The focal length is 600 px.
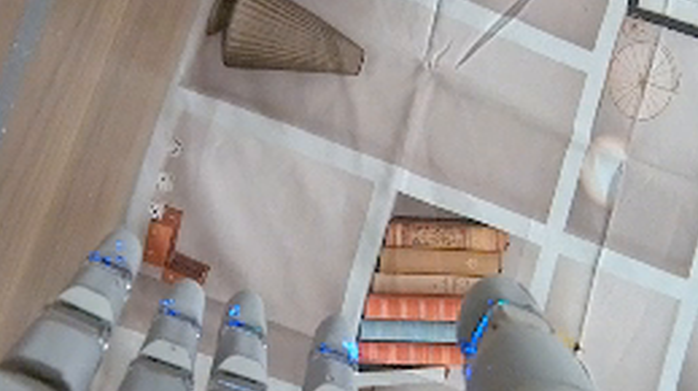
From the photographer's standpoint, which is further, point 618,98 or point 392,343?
point 618,98

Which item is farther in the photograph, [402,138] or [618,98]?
[618,98]

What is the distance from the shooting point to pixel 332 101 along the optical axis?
0.54 m

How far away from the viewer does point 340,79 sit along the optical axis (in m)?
0.54

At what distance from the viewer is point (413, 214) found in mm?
539

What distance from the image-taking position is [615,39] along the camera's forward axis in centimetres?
60.4

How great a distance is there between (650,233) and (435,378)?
23.3cm

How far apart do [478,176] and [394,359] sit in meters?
0.17

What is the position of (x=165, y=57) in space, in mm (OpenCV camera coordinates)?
(-141, -94, 463)

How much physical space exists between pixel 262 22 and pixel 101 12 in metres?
0.24

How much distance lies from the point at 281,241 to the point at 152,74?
161 millimetres

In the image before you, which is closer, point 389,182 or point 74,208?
point 74,208

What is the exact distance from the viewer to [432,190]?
0.55 meters

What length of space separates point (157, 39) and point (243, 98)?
0.357 feet

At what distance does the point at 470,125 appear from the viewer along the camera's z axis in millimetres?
562

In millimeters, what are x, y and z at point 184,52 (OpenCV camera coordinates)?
(-141, -108, 517)

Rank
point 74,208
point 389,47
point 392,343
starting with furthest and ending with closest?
point 389,47 → point 392,343 → point 74,208

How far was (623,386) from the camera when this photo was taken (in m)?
0.56

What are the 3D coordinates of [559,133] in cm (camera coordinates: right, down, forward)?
(18.2, -4.5, 57.9)

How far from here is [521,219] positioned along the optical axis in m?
0.56

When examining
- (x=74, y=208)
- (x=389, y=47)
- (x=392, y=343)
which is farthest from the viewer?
(x=389, y=47)

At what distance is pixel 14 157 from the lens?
0.25 metres

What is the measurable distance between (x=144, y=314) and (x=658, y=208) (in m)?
0.47
